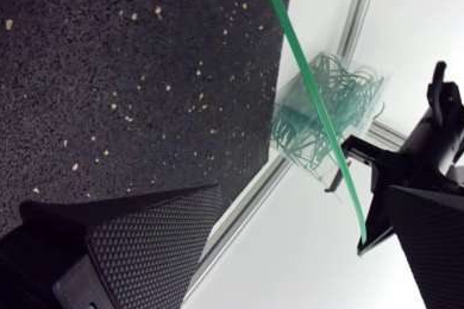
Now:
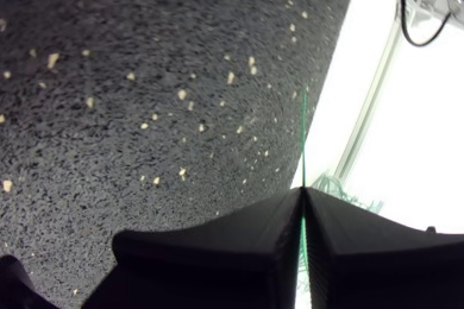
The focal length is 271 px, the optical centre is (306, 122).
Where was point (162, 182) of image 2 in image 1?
[140, 19]
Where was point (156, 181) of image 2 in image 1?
[134, 17]
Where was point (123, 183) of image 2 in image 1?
[104, 17]
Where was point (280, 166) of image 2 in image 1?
[263, 25]
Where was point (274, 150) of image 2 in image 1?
[253, 4]
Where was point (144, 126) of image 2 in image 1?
out of view
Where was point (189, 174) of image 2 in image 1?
[165, 13]
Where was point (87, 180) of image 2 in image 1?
[73, 13]
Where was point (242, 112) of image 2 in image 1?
out of view
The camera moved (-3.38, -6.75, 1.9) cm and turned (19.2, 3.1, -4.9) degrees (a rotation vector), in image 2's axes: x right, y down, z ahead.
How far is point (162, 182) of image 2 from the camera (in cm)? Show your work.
In image 1: (140, 19)
Lens distortion: too large to triangulate
Depth: about 15.0 cm
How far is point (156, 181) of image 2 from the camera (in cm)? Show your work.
In image 1: (134, 17)
Lens distortion: too large to triangulate
Depth: about 14.4 cm
